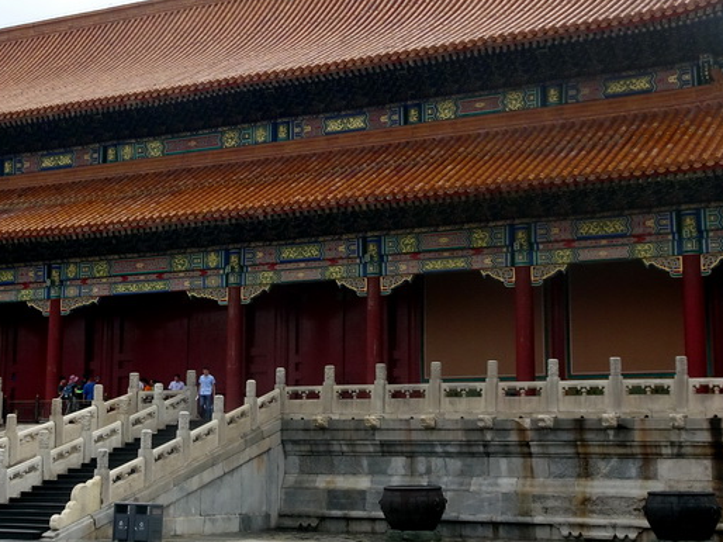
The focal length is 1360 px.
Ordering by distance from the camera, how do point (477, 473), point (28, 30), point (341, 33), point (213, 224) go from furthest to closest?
point (28, 30), point (341, 33), point (213, 224), point (477, 473)

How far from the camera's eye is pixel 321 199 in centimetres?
2573

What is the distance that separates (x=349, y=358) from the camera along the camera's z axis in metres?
28.4

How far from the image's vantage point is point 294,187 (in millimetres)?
27173

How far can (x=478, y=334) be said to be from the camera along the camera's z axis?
88.7ft

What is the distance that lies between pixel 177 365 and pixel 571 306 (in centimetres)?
916

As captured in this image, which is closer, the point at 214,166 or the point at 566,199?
the point at 566,199

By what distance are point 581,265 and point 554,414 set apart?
5.66 m

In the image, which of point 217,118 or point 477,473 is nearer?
point 477,473

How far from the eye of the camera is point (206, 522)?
70.2 ft

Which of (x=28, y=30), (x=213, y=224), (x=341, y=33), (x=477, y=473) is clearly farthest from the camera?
(x=28, y=30)

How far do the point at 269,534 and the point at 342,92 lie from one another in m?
10.6

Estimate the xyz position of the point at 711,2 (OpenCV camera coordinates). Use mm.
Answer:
(6048, -4667, 23926)

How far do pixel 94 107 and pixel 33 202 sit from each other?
110 inches

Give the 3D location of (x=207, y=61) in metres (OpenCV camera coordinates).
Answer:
(-3.72, -5.06, 32.52)

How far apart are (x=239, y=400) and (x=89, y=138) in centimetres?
875

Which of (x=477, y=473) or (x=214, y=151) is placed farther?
(x=214, y=151)

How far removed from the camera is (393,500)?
20.3 meters

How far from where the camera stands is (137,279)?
29.0 metres

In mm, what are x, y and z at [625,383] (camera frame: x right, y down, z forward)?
(4028, 1720, 21206)

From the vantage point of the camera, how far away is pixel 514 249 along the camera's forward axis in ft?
82.3

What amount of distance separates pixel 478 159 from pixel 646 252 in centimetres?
376

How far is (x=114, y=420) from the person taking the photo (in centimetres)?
2435
